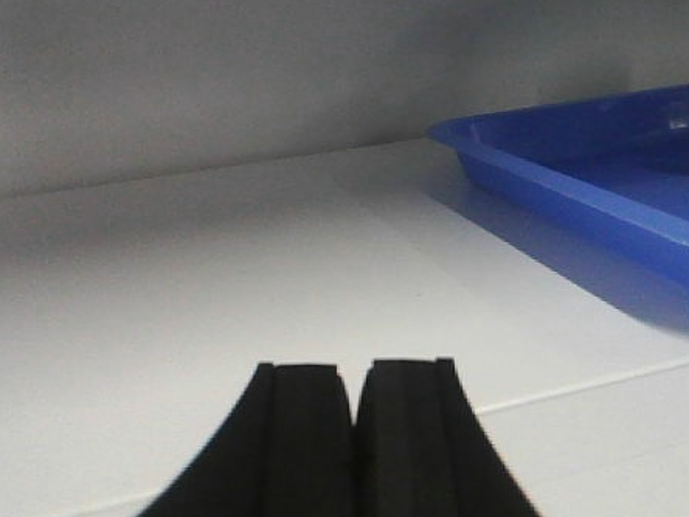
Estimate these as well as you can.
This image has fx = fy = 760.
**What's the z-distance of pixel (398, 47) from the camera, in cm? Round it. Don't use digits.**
Fifty-five centimetres.

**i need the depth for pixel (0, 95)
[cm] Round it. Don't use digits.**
Forty-nine centimetres.

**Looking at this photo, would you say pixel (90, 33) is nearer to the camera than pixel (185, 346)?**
No.

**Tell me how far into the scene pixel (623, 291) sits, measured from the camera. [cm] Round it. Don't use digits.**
Twenty-eight centimetres.

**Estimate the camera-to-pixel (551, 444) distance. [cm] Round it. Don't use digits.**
Twenty centimetres.

